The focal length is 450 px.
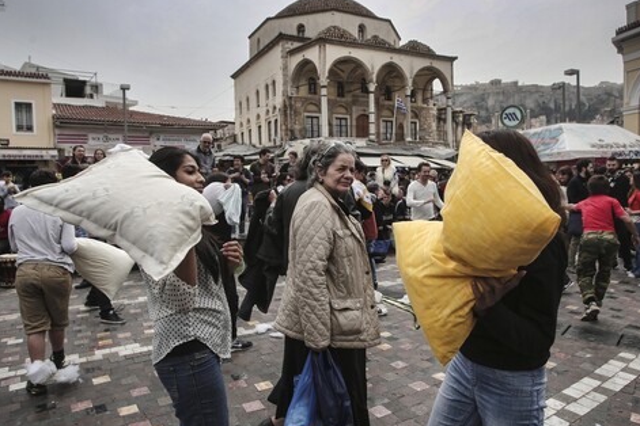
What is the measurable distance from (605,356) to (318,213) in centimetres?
387

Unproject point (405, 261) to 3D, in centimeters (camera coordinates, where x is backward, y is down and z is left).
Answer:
(-161, 18, -31)

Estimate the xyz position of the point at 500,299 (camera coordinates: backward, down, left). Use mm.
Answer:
(-1527, 301, -631)

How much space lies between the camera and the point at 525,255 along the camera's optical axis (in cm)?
128

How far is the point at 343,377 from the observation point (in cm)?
249

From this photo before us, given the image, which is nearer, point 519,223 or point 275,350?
point 519,223

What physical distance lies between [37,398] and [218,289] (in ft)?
9.53

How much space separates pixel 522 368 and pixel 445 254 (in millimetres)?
572

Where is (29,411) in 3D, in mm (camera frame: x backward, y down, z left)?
(-3671, 1621, 2359)

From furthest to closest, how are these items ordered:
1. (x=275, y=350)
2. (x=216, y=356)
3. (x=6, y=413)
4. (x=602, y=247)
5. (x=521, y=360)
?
(x=602, y=247)
(x=275, y=350)
(x=6, y=413)
(x=216, y=356)
(x=521, y=360)

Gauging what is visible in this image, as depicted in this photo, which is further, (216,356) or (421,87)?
(421,87)

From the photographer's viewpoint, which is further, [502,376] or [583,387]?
[583,387]

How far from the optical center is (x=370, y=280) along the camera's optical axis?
8.54 feet

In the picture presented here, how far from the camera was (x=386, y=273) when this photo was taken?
8.76 meters

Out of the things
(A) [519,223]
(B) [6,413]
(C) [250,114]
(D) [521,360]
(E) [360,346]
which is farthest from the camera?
(C) [250,114]

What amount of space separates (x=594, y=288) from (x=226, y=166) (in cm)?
666

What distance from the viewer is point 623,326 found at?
17.7 ft

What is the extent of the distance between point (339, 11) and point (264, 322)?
39.3 metres

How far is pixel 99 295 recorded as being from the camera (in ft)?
20.8

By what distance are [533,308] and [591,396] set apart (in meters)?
2.81

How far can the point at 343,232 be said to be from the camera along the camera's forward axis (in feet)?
8.29

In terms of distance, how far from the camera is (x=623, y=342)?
4.84 m

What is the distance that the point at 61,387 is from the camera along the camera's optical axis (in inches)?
161
